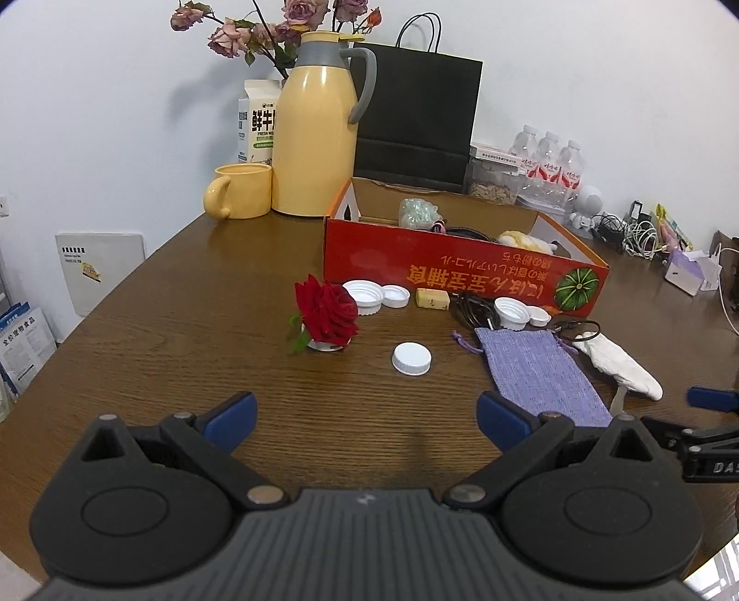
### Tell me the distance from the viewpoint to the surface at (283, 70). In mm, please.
526

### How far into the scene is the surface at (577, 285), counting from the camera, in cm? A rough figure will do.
34

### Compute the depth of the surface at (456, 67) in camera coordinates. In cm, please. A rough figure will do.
52

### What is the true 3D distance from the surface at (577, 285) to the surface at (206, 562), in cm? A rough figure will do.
41

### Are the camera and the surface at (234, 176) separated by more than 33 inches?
nope

